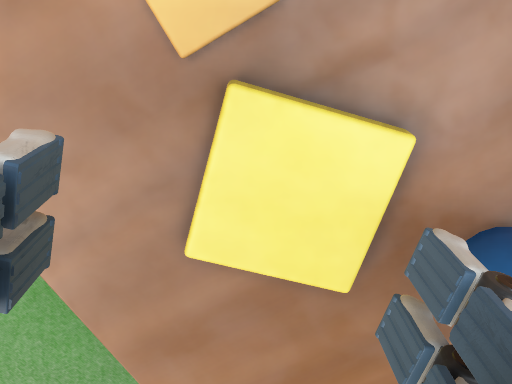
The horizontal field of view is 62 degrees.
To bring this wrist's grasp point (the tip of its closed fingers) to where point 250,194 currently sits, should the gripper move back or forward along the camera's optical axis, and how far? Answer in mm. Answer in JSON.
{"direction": "forward", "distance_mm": 55}

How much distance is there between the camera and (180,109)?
7.92 inches

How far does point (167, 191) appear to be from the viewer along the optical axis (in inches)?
8.54

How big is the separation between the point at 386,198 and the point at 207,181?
8.6cm

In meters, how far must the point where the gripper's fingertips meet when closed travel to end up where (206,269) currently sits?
0.09

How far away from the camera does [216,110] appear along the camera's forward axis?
202mm

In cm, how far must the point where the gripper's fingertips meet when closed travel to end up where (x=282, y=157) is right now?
6.2

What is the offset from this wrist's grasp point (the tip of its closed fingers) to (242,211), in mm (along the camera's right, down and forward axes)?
(0, -9, 58)

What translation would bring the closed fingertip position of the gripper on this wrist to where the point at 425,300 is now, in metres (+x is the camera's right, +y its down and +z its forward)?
(0.061, 0.016, -0.011)

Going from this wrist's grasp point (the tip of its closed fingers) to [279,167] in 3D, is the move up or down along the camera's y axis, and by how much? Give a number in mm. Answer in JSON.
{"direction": "up", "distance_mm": 30}

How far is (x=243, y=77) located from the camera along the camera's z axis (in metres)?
0.20

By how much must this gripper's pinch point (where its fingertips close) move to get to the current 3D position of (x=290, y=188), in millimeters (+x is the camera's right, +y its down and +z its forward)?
(23, -20, 55)

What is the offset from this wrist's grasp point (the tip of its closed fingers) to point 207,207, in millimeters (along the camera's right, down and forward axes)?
(-16, -11, 57)

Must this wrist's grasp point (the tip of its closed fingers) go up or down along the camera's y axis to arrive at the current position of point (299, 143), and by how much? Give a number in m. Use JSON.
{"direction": "up", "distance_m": 0.040}

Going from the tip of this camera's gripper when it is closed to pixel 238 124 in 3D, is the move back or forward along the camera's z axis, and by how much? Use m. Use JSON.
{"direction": "forward", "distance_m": 0.042}

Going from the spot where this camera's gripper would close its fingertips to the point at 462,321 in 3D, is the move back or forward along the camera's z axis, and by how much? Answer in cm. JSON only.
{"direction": "back", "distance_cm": 3.1}

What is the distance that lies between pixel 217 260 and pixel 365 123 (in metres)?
0.10

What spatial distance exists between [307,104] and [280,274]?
8.7 cm

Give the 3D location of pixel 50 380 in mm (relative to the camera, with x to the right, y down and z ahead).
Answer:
(-612, 561, 1277)

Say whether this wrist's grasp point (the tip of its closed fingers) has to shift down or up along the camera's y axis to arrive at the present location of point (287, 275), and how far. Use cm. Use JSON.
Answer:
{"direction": "down", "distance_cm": 2.5}
